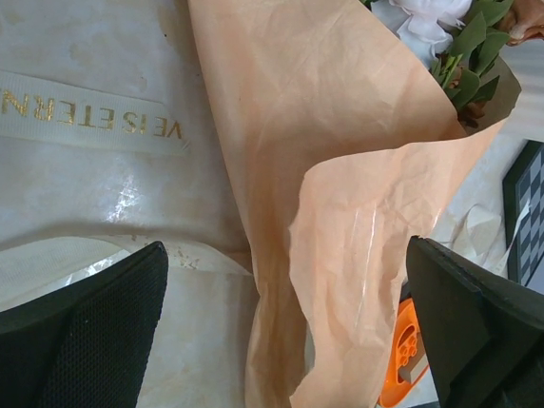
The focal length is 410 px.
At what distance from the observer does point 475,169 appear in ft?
1.591

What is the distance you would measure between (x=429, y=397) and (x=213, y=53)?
603 millimetres

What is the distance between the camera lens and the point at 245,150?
8.47 inches

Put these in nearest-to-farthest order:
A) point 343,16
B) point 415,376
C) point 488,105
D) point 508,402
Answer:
point 508,402
point 343,16
point 488,105
point 415,376

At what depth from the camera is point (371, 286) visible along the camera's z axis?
24.6 cm

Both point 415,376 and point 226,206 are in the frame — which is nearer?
point 226,206

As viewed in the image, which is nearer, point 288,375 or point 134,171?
point 134,171

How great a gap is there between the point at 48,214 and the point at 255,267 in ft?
0.369

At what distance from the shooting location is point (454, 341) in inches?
4.17

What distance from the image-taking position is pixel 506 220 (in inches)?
23.82

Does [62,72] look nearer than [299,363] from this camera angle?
Yes

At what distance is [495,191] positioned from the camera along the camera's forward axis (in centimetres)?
55.4

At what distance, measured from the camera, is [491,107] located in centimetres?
25.7

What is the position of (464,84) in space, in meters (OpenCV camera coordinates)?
(0.120, -0.075, 0.247)

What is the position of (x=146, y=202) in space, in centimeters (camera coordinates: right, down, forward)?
(-6.5, -0.1, 21.8)

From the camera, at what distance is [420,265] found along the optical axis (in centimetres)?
13.2

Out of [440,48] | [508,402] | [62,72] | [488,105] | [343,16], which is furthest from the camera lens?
[488,105]

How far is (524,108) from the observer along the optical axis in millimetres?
294

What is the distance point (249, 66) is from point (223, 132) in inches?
1.38

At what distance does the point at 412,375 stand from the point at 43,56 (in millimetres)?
442

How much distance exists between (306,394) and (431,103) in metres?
0.198

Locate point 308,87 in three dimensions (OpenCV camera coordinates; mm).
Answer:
(19, -61, 213)

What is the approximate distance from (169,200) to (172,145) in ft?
0.098
